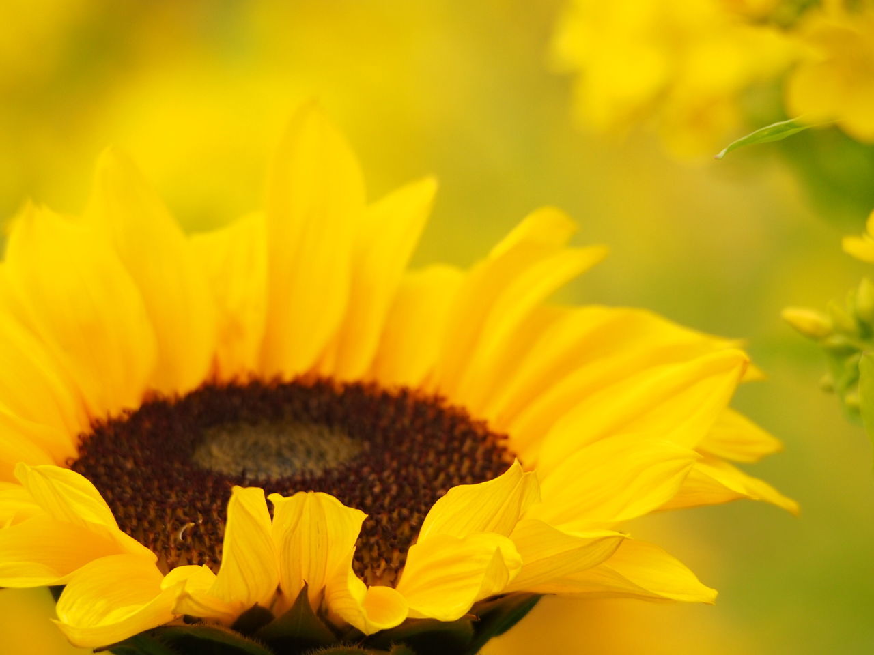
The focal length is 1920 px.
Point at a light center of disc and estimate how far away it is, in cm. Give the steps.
Position in the image: (274, 449)
Endpoints: (193, 452), (362, 447)
Apparent span = sqrt((362 - 193)^2 + (452 - 447)^2) = 169 px
True span ≈ 3.2 cm
Distance from the camera = focal length * true span / apparent span = 1920 * 3.2 / 169 = 36.4 cm
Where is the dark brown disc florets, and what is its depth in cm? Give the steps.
Position in the image: (284, 457)
Endpoints: (74, 467), (508, 453)
Apparent span = sqrt((508 - 74)^2 + (467 - 453)^2) = 434 px
True span ≈ 8.1 cm
Distance from the camera = focal length * true span / apparent span = 1920 * 8.1 / 434 = 35.8 cm
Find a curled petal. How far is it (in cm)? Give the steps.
Position in the image: (456, 573)
Endpoints: (400, 593), (517, 551)
Apparent span = sqrt((517 - 400)^2 + (593 - 551)^2) = 124 px
True span ≈ 1.9 cm
Distance from the camera = focal length * true span / apparent span = 1920 * 1.9 / 124 = 29.4 cm
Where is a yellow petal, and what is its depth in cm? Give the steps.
Position in the image: (308, 240)
Endpoints: (295, 374), (319, 109)
Apparent span = sqrt((319 - 295)^2 + (374 - 109)^2) = 266 px
True span ≈ 5.4 cm
Distance from the camera = focal length * true span / apparent span = 1920 * 5.4 / 266 = 39.0 cm
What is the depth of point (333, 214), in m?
0.392
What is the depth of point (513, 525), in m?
0.292
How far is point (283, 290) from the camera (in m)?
0.398
